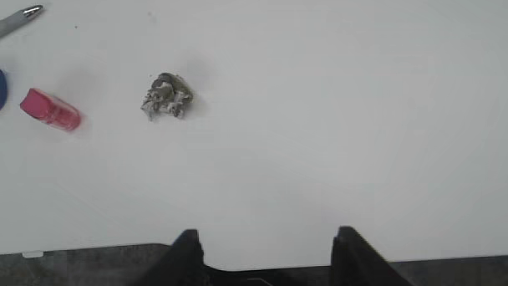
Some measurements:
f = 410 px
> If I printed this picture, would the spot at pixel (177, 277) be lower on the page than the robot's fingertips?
yes
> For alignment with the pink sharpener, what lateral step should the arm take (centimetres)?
15.7 to the left
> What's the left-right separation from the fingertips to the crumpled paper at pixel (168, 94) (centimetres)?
6.9 to the left
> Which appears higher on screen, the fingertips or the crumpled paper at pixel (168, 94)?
the crumpled paper at pixel (168, 94)
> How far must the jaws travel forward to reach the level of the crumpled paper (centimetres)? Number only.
20.3
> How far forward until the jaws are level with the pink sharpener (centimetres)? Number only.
20.4
